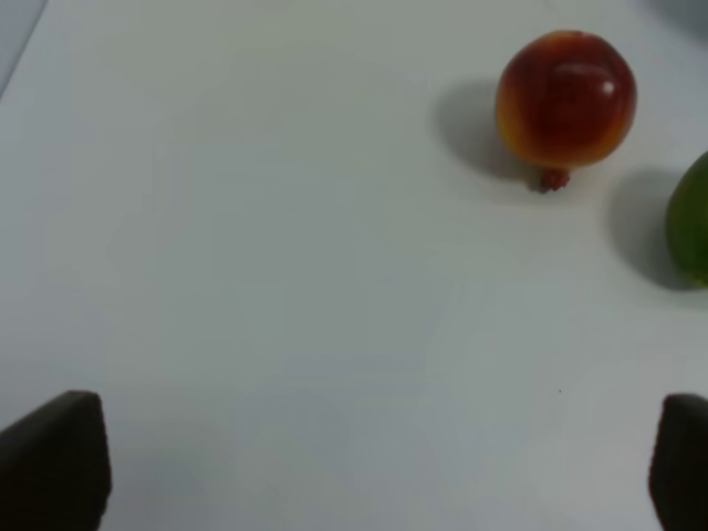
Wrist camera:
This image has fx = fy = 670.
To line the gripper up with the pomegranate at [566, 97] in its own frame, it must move 0.7 inches up.
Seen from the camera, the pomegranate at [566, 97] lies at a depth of 14.6 inches.
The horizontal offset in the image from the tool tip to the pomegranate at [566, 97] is 4.4 inches to the right.
